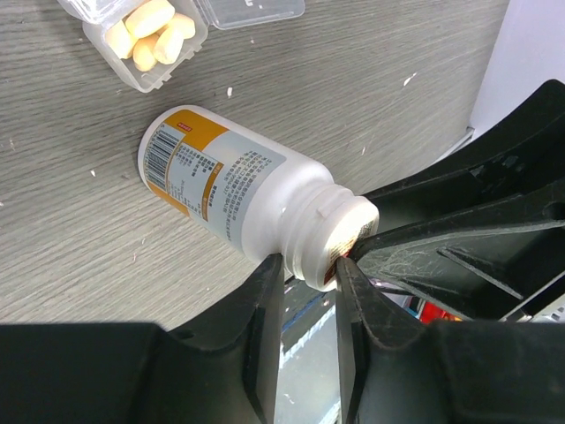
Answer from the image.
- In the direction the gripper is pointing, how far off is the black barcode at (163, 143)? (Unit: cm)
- Estimated 4.8 cm.
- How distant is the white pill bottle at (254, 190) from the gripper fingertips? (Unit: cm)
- About 3.3 cm straight-line.
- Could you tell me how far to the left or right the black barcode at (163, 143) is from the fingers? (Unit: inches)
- That's 2.4 in left.
